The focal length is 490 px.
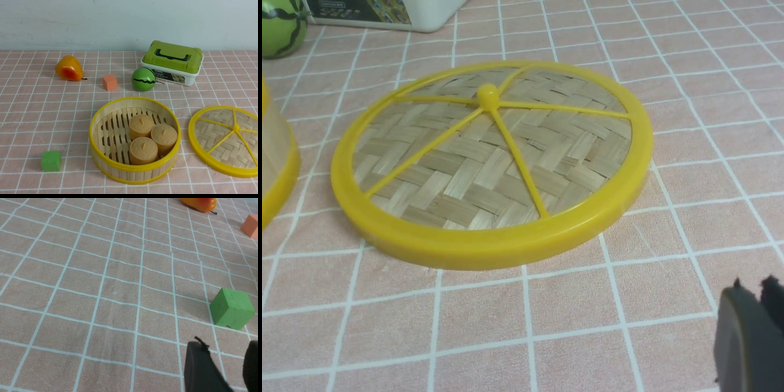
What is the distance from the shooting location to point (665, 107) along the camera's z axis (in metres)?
0.39

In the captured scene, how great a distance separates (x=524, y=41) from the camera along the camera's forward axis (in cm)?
50.3

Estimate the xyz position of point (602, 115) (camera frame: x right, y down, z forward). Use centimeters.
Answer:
(5.8, -5.9, 36.1)

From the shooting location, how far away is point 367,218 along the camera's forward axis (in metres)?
0.31

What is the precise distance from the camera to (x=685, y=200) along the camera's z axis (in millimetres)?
315

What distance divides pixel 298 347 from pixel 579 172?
0.621 ft

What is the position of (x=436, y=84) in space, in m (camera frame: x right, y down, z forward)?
(-0.071, -0.092, 0.414)

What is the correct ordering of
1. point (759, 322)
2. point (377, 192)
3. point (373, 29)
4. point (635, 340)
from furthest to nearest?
point (373, 29), point (377, 192), point (635, 340), point (759, 322)

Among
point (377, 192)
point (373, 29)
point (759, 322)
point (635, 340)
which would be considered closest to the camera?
point (759, 322)

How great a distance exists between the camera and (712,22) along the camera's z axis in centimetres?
48.9

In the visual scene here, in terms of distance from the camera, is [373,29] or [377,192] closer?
[377,192]

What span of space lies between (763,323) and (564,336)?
0.17 m

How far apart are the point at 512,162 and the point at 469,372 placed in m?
0.14

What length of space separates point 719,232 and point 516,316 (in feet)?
0.43

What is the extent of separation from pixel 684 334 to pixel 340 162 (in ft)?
0.83

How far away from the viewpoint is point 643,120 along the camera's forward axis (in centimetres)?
35.2

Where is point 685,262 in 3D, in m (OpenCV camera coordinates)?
(0.094, 0.039, 0.280)

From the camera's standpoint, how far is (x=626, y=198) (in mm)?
304

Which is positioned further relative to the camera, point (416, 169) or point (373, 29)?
point (373, 29)

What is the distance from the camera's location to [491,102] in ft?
1.19

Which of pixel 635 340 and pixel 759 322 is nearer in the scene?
pixel 759 322

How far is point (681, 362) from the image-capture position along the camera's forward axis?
238 millimetres

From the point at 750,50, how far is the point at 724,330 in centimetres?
40.3
